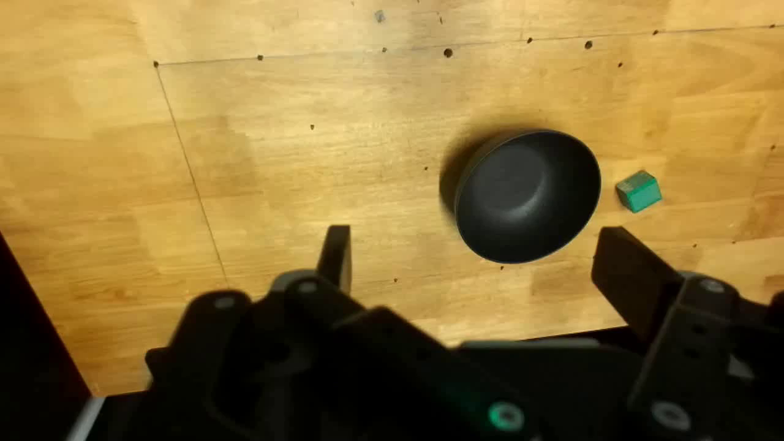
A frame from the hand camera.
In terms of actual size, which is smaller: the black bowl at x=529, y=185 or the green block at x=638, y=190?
The green block
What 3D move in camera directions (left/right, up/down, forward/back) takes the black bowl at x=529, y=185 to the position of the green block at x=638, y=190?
Right: 134mm, down: 6mm, back: 4mm
